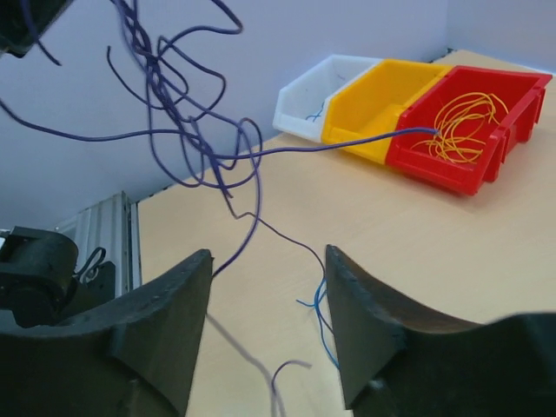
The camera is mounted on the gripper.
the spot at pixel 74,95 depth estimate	0.542 m.
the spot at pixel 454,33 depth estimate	0.697 m.
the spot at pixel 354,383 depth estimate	0.096 m.
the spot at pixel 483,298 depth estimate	0.325 m.
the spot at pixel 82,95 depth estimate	0.546 m.
